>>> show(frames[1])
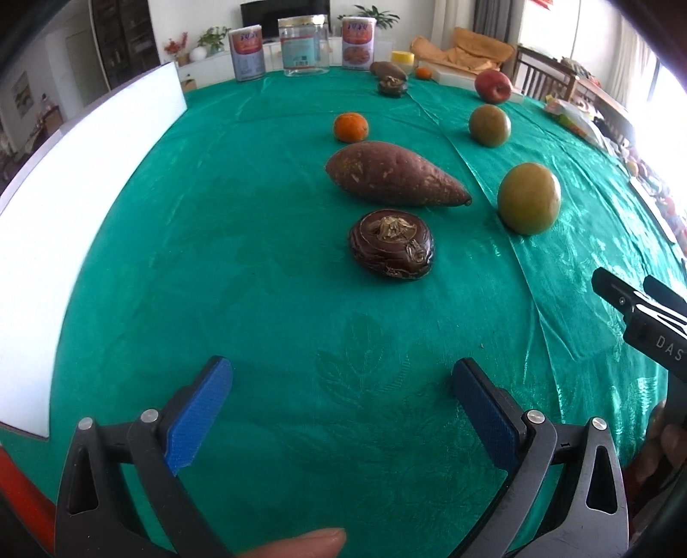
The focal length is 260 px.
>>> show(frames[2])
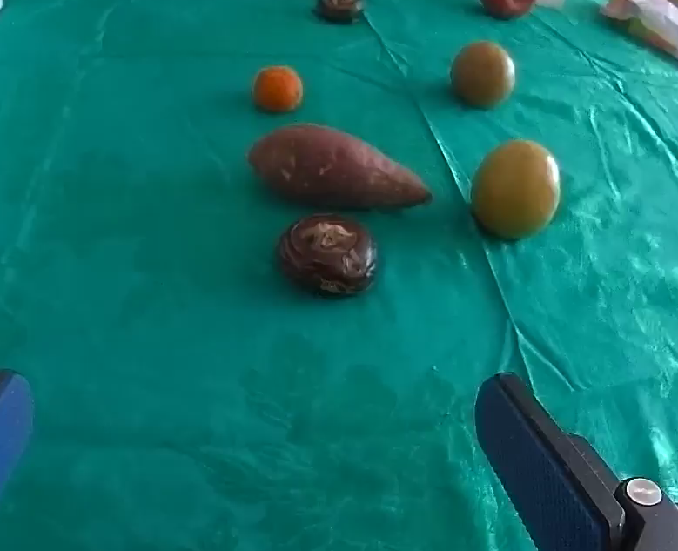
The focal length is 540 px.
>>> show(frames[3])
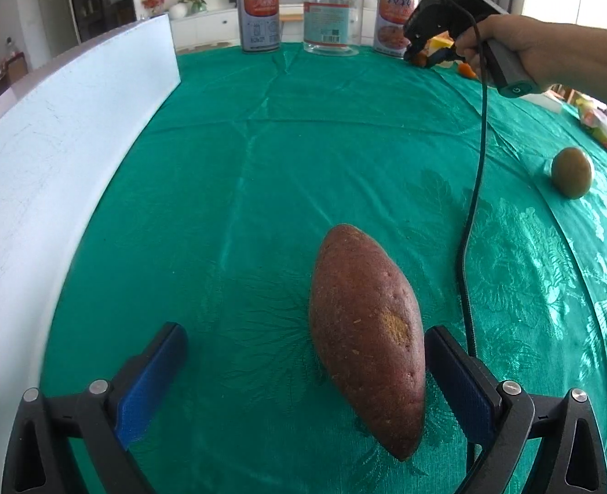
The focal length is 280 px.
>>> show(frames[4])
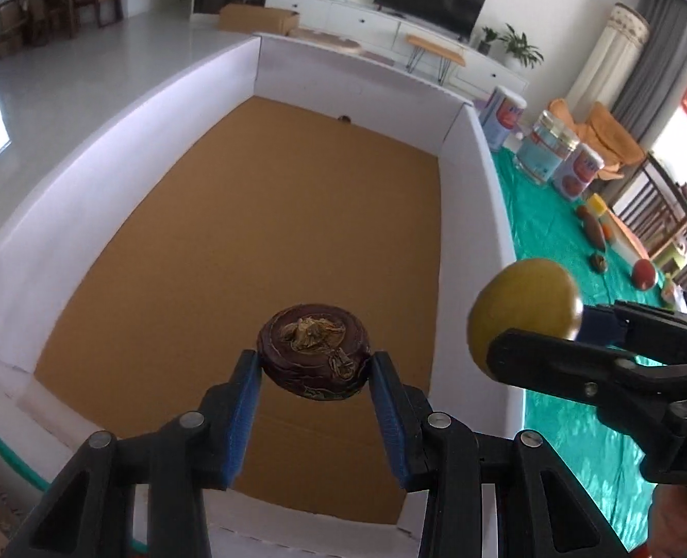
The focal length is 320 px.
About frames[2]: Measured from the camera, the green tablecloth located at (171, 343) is 212 millimeters away.
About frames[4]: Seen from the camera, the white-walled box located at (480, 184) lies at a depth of 259 millimeters.
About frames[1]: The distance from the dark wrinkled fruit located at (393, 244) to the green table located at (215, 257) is 103 millimeters.
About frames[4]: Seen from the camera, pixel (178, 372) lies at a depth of 188 millimeters.
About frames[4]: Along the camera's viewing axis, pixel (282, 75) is 368 millimeters out.
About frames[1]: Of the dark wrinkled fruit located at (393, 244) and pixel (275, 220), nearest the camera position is the dark wrinkled fruit located at (393, 244).
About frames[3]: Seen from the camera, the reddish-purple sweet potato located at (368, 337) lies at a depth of 78 millimeters.
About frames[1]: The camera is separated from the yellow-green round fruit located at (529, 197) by 131 millimeters.
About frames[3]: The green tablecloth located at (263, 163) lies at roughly 180 millimeters from the camera.
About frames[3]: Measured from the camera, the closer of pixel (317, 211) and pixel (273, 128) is pixel (317, 211).
